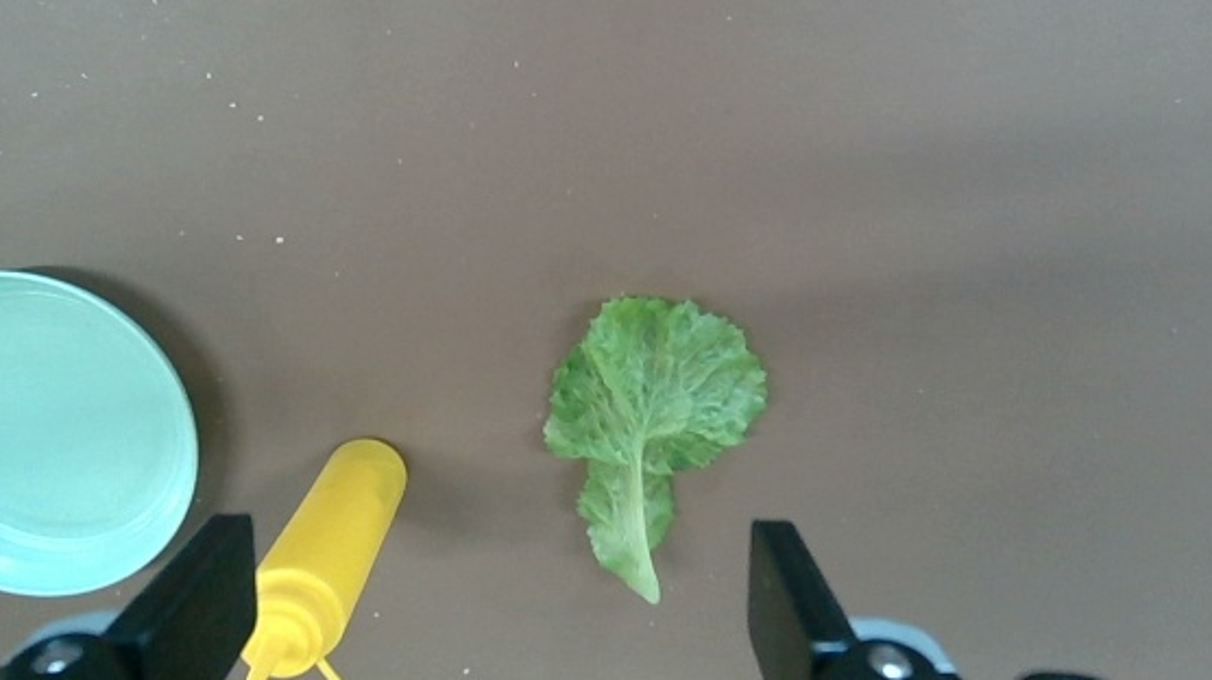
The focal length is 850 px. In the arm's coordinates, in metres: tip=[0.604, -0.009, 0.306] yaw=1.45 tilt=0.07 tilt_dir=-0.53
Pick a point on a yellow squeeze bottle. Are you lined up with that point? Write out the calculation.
Yellow squeeze bottle: at (310, 578)
Where the gripper would land: (556, 239)
Error right in the image ≈ -0.104 m
Error up in the image ≈ -0.121 m
Image right, in the arm's axes = (cos(yaw), sin(yaw)) = (cos(1.45), sin(1.45)) = (0.121, 0.993)
Image up, in the arm's axes = (-sin(yaw), cos(yaw)) = (-0.993, 0.121)
Move = error right × image right + error up × image up = -0.104 × (0.121, 0.993) + (-0.121) × (-0.993, 0.121) = (0.108, -0.118) m
Target = tip + move = (0.604, -0.009) + (0.108, -0.118) = (0.712, -0.127) m
Length of the move = √(0.108² + (-0.118)²) = 0.160 m
Lined up (within 0.02 m)? 0.160 ≥ 0.02, so no
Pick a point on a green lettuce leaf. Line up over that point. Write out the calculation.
Green lettuce leaf: at (659, 391)
Where the gripper would land: (556, 239)
Error right in the image ≈ 0.055 m
Error up in the image ≈ -0.082 m
Image right, in the arm's axes = (cos(yaw), sin(yaw)) = (cos(1.45), sin(1.45)) = (0.121, 0.993)
Image up, in the arm's axes = (-sin(yaw), cos(yaw)) = (-0.993, 0.121)
Move = error right × image right + error up × image up = 0.055 × (0.121, 0.993) + (-0.082) × (-0.993, 0.121) = (0.088, 0.045) m
Target = tip + move = (0.604, -0.009) + (0.088, 0.045) = (0.692, 0.036) m
Length of the move = √(0.088² + 0.045²) = 0.099 m
Lined up before moving (within 0.02 m)? 0.099 ≥ 0.02, so no
